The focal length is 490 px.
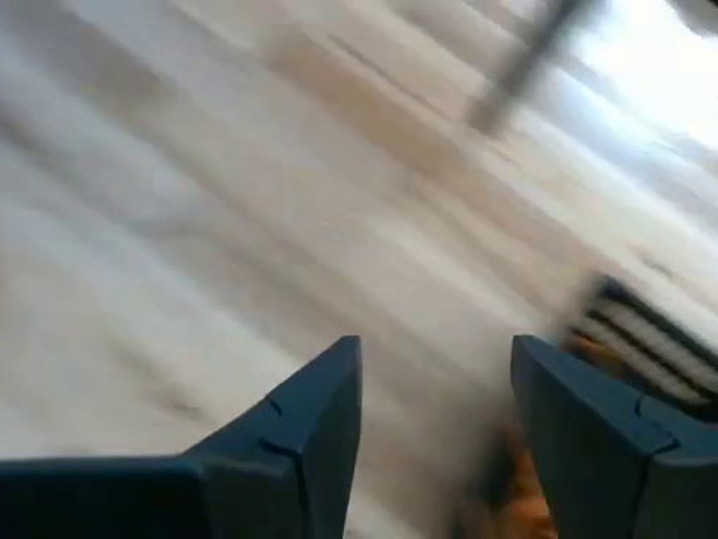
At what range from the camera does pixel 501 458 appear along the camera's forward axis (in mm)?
261

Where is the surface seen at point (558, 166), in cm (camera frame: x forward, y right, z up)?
(31.4, 13.4, 6.9)

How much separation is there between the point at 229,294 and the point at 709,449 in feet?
0.81

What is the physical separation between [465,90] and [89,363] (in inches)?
10.97

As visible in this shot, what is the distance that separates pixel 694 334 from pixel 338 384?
0.30m

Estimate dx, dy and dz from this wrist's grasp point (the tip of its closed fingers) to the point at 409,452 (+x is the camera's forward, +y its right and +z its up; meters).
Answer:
(0.151, 0.007, -0.080)

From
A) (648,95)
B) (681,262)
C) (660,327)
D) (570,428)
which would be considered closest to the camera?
(570,428)

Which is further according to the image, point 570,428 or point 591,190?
point 591,190

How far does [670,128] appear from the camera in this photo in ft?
1.08

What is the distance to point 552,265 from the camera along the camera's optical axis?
0.29 m

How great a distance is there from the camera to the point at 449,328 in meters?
0.28

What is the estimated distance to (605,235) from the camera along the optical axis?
30.3cm

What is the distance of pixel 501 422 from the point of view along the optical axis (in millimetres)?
266

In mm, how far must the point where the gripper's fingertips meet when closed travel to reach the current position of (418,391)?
169

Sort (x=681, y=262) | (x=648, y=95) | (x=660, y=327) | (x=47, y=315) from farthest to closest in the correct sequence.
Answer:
(x=648, y=95) → (x=681, y=262) → (x=47, y=315) → (x=660, y=327)

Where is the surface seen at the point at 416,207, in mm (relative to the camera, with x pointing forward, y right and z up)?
(299, 36, 38)

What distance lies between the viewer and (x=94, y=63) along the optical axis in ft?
1.01

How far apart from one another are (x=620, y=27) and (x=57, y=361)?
1.415 ft

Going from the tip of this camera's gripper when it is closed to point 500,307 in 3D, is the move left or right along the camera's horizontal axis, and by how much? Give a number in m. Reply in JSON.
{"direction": "right", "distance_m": 0.065}

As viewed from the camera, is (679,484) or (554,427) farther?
(554,427)

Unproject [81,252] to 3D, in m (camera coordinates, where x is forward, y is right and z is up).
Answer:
(0.276, -0.150, 0.009)

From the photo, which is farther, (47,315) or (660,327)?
(47,315)

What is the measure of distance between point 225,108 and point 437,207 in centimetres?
14.5

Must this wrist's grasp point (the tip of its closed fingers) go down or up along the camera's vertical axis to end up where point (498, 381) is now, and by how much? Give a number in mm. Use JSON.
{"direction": "down", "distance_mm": 46}

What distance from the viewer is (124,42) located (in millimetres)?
314

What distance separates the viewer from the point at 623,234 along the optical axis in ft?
1.00

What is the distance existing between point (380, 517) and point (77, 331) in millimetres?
185
